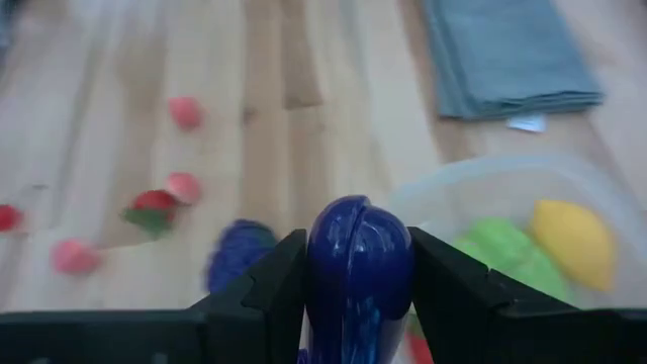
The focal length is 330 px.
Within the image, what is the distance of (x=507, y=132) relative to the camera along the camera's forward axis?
28.2 centimetres

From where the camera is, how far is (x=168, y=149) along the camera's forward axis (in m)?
0.329

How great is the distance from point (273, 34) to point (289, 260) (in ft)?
1.151

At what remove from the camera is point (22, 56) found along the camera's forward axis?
42.2cm

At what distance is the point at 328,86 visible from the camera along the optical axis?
13.04 inches

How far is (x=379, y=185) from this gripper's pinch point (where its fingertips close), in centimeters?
17.7

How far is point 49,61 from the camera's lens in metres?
0.411

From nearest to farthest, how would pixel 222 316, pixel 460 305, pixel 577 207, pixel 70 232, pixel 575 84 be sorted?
pixel 222 316 → pixel 460 305 → pixel 577 207 → pixel 575 84 → pixel 70 232

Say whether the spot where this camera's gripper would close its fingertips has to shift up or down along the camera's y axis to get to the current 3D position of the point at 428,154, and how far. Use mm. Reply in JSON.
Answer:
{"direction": "up", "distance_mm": 44}

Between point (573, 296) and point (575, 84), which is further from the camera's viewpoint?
point (575, 84)

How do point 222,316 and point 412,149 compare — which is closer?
point 222,316

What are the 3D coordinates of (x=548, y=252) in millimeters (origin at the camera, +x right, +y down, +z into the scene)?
(144, 44, 209)

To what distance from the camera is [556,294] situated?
193mm

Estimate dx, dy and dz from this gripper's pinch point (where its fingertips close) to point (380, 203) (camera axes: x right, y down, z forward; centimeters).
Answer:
(3.6, -0.2, 16.5)

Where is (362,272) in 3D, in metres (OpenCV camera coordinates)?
(0.009, 0.022, 0.080)

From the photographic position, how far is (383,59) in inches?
13.18

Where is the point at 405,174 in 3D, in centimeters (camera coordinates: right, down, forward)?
(6.9, -0.8, 28.1)

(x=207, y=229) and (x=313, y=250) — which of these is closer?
(x=313, y=250)

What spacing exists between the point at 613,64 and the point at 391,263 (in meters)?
0.346

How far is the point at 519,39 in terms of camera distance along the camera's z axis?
0.307 meters

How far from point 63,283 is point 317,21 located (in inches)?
14.18

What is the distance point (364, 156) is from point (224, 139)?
0.455 feet

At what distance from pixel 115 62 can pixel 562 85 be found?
1.551ft

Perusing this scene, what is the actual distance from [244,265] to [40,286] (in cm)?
20.9

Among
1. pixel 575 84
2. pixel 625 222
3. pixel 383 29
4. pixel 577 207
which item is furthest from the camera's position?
pixel 383 29

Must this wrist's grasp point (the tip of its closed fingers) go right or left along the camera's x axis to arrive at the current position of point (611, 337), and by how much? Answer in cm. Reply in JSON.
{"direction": "right", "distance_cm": 2.1}

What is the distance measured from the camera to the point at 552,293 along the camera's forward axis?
191 mm
